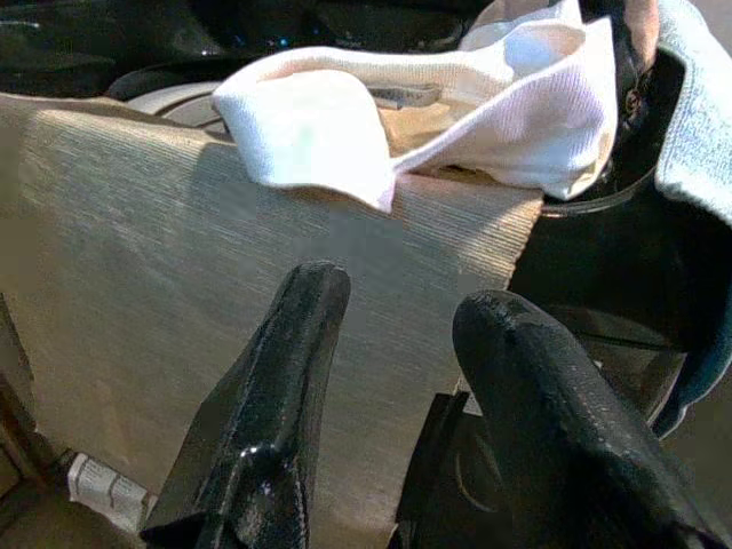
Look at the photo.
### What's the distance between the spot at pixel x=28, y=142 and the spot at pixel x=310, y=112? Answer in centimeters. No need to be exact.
19 centimeters

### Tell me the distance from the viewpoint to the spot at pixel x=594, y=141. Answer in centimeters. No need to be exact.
17 centimeters

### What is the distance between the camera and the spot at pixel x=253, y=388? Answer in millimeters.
65 millimeters

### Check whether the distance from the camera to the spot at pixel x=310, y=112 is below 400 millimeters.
Yes

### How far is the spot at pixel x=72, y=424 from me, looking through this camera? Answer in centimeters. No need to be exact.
38 centimeters

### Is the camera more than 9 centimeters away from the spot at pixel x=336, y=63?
Yes

